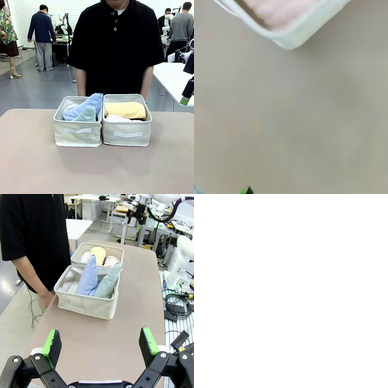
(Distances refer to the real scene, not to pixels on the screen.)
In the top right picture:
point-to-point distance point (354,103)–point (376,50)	0.089 m.
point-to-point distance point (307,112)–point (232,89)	0.123 m.
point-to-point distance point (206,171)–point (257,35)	0.243 m.
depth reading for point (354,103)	0.402 m.
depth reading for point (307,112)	0.409 m.
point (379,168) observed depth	0.414 m.
